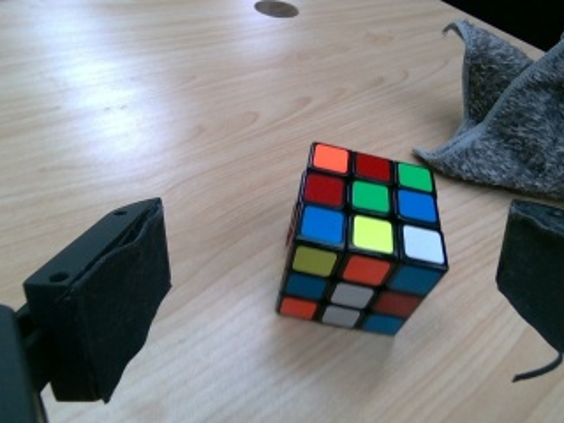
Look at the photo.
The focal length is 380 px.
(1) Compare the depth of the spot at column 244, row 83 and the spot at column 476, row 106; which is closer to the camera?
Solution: the spot at column 476, row 106
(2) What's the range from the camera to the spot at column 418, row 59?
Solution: roughly 37.9 centimeters
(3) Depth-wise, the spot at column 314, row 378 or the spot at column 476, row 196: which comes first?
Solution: the spot at column 314, row 378
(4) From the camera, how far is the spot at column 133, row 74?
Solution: roughly 29.4 centimeters
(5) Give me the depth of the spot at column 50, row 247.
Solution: roughly 18.4 centimeters
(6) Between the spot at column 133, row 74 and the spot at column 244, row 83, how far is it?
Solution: roughly 8.4 centimeters
